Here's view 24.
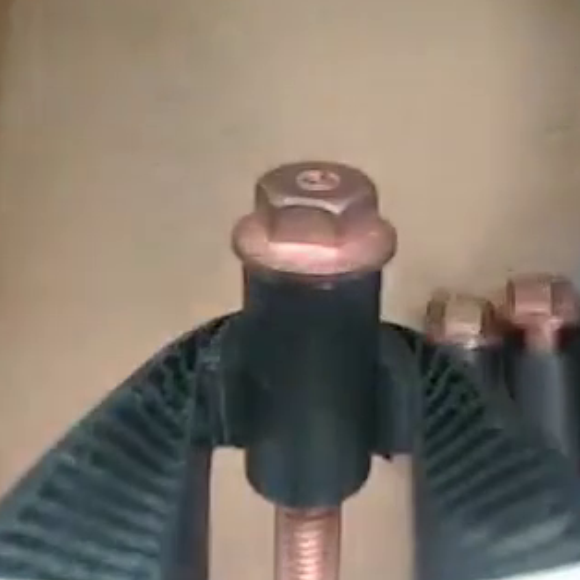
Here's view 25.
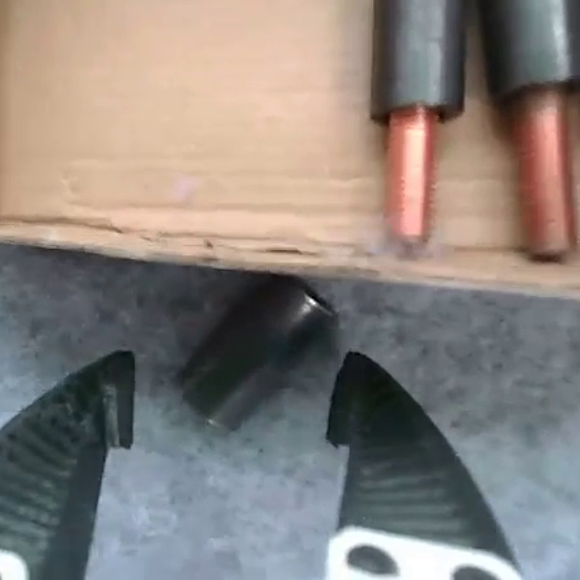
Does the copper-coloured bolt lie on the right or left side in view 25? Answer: right
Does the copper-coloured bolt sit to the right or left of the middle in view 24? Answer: right
